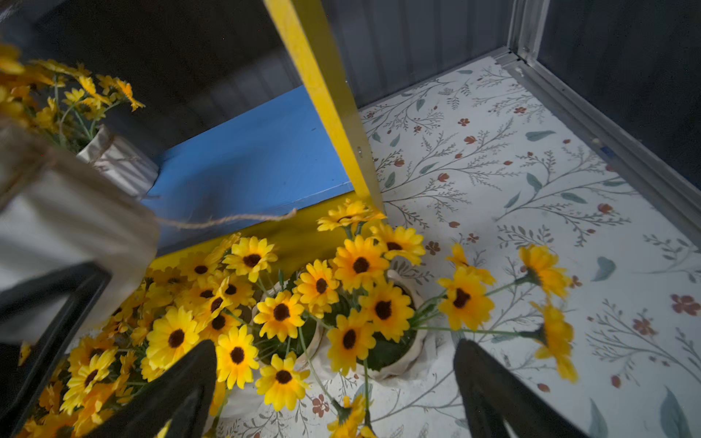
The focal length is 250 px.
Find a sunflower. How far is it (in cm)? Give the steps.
Pixel: (281, 311)
Edges: (263, 325), (303, 309)
Apparent size = sqrt((303 - 263)^2 + (325 - 309)^2) = 43 px
True size: about 3.3 cm
Depth = focal length * true size / apparent size = 250 * 3.3 / 43 = 19.2 cm
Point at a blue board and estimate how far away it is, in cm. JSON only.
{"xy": [261, 165], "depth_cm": 28.3}
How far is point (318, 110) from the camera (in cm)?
16.4
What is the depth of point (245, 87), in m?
0.51
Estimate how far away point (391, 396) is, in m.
0.24
